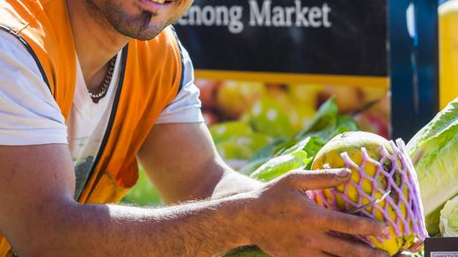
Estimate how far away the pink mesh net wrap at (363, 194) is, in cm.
197.7
